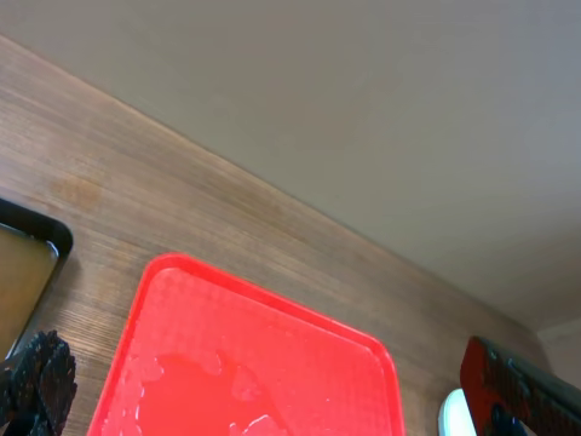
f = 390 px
the point at (329, 97) distance to camera = 22.5 in
the point at (415, 137) distance to camera = 24.3 in
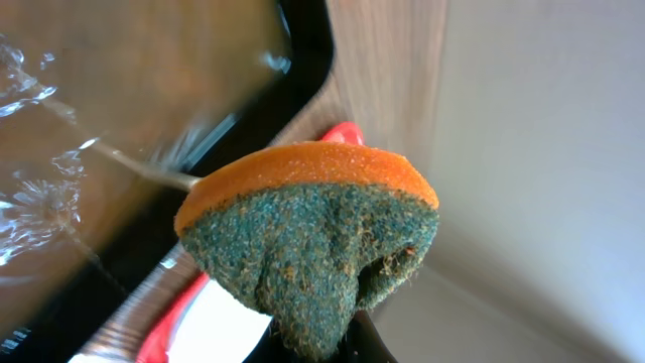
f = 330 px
the point at (330, 215) distance to camera = 2.6 in
the point at (202, 236) distance to camera = 2.6 in
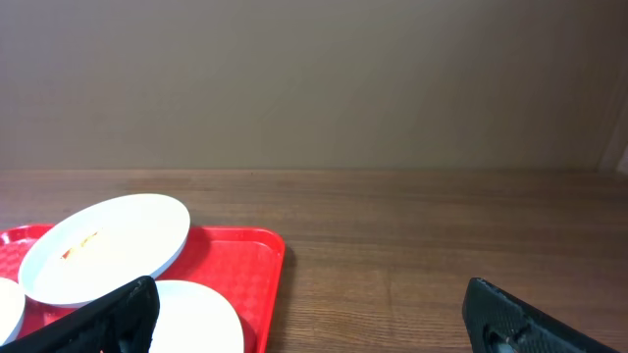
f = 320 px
the point at (549, 117) distance to camera = 22.1 in
the point at (548, 258) distance to camera = 15.0 in
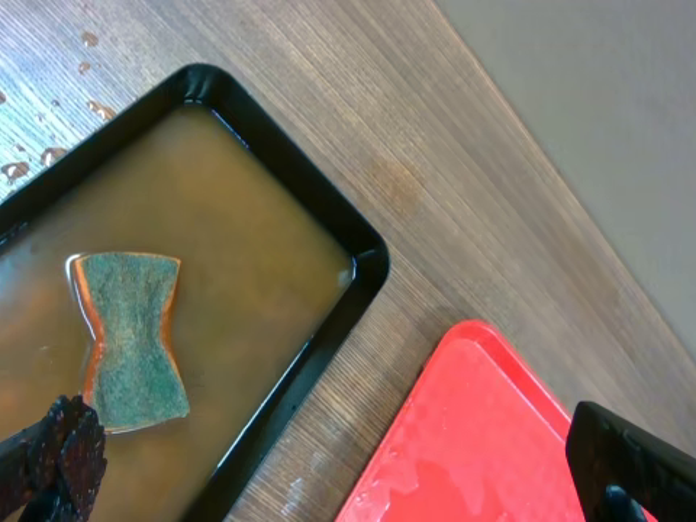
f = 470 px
the point at (408, 448) distance to camera = 13.8 in
the point at (138, 306) distance to camera = 9.8 in
